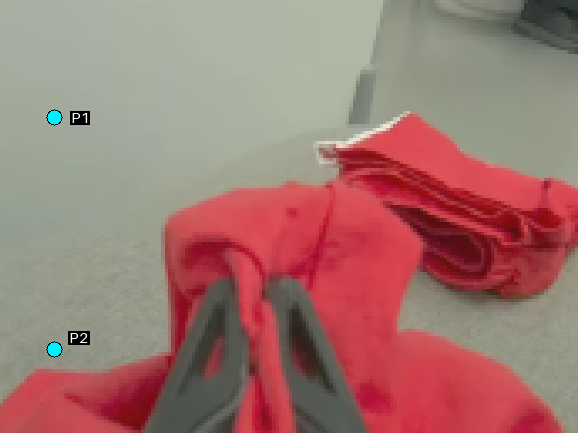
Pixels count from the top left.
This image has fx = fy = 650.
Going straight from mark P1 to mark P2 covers 420 mm.
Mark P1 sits 665 mm from the camera.
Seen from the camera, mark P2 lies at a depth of 304 mm.
